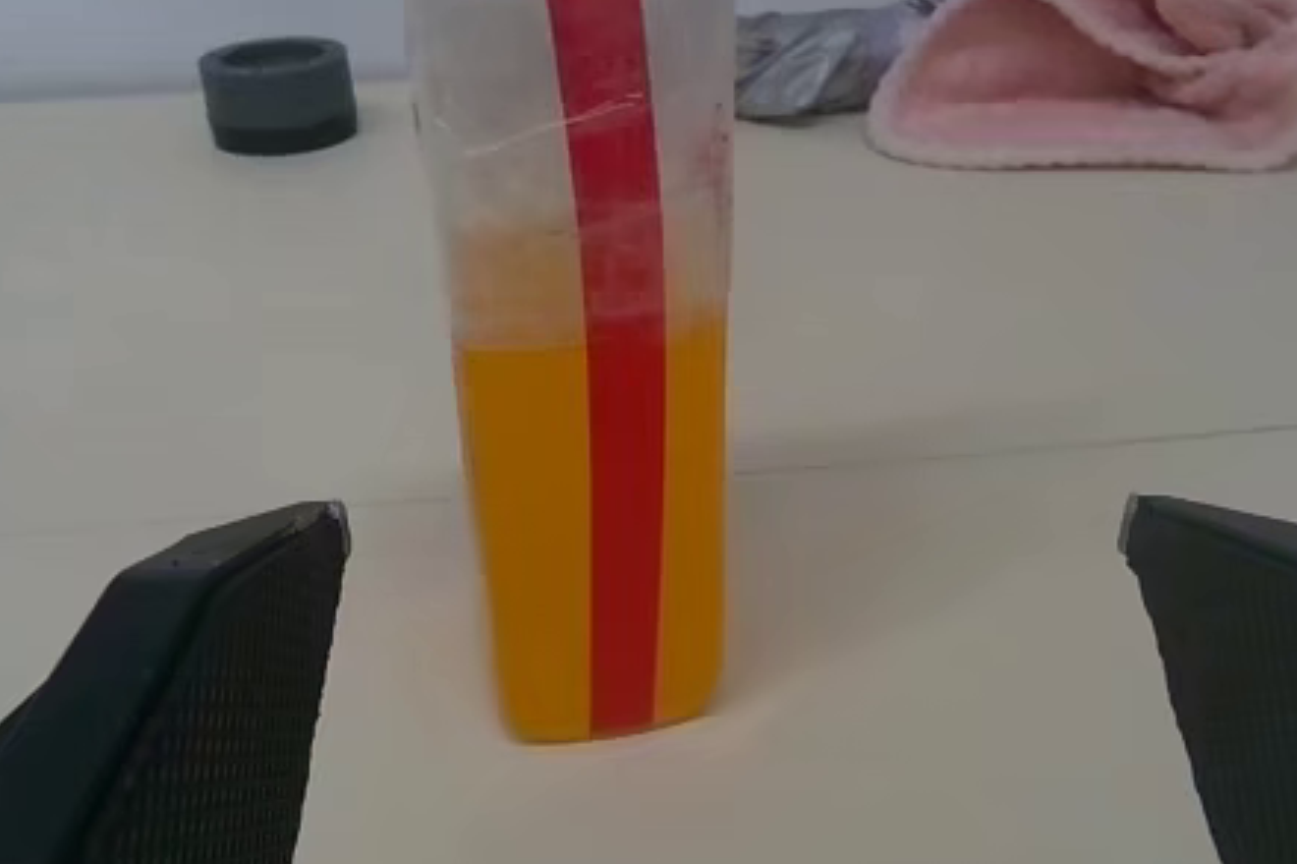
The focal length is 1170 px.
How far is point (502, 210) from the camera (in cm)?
16.0
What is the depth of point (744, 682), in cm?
22.5
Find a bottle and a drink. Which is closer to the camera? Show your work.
Bottle: pixel (573, 258), depth ≈ 16.4 cm
Drink: pixel (588, 526), depth ≈ 18.6 cm
Depths: 16.4 < 18.6
Answer: bottle
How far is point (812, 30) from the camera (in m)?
0.52
